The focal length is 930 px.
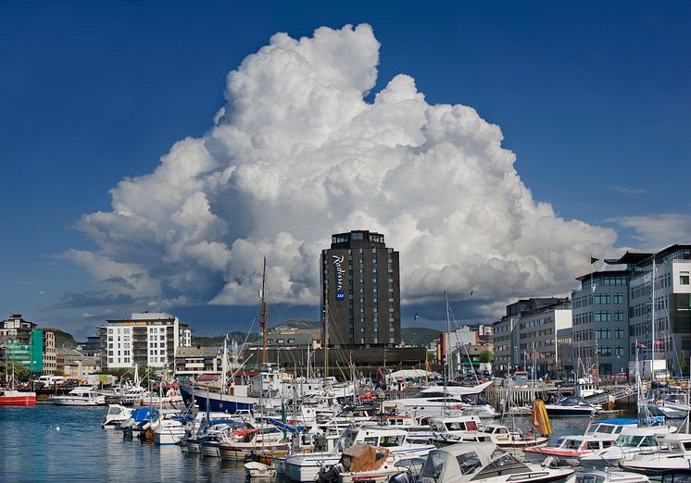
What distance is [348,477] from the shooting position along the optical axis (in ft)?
161

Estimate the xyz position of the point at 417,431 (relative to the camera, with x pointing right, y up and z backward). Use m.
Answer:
(5.39, -14.28, -69.56)

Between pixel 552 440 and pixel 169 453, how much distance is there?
106ft

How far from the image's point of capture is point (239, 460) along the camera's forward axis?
2655 inches

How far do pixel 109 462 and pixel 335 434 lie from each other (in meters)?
20.5

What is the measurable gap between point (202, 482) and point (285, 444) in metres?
9.11

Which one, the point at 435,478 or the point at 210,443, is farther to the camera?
the point at 210,443

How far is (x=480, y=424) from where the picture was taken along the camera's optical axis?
7406 cm

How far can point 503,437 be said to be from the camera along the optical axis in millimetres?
66812

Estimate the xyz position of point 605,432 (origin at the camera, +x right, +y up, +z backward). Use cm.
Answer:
(1680, -1236, -5994)

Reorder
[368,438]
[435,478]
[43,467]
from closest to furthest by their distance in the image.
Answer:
1. [435,478]
2. [368,438]
3. [43,467]

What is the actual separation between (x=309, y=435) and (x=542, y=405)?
17.4m

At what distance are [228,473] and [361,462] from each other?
51.6 feet

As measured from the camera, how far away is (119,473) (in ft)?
213

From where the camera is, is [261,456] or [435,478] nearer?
[435,478]

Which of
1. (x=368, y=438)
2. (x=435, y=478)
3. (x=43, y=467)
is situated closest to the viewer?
(x=435, y=478)

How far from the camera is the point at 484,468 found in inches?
1642

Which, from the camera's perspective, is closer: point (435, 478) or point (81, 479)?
point (435, 478)

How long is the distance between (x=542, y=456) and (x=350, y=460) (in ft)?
55.1

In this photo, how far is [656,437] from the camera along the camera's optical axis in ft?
180

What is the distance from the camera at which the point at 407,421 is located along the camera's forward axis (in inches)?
3147

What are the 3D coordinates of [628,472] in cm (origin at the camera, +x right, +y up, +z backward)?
(1408, -1150, -4612)

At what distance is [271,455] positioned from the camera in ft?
207
